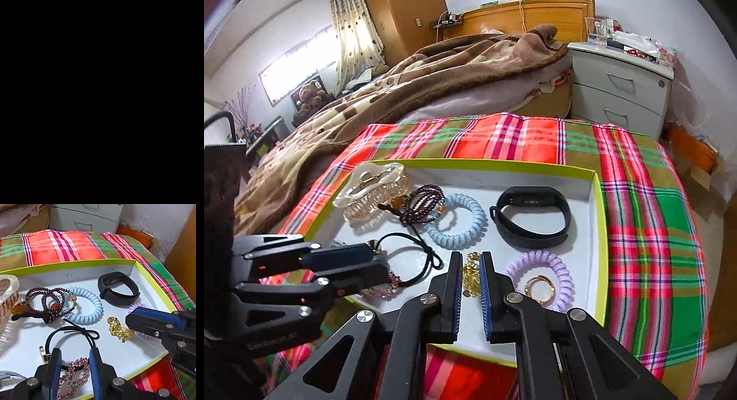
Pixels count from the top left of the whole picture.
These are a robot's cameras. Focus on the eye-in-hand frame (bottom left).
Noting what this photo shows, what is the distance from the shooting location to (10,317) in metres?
0.134

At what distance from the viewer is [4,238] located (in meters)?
0.240

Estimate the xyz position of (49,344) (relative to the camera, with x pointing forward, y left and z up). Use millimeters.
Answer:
(137, 46, -40)

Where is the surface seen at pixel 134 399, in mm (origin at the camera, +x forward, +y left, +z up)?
(63, -20, -47)

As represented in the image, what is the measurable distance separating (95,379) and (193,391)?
185mm

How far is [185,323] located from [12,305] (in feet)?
0.598

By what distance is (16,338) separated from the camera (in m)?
0.138

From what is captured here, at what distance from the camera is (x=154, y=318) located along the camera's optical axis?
0.452 feet

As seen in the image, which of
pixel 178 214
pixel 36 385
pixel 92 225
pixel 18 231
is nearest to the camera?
pixel 36 385

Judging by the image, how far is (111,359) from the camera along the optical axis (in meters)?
0.158

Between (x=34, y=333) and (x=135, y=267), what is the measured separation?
19.3cm

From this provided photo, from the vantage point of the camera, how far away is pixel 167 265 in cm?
133.2

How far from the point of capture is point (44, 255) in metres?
0.228

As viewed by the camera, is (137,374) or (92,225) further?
(92,225)

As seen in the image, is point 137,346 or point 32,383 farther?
point 137,346

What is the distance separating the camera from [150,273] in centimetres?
30.0

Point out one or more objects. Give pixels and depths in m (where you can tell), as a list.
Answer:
- black hair tie (74,336)
- pink rhinestone hair clip (74,374): 0.134 m
- gold chain (119,330)
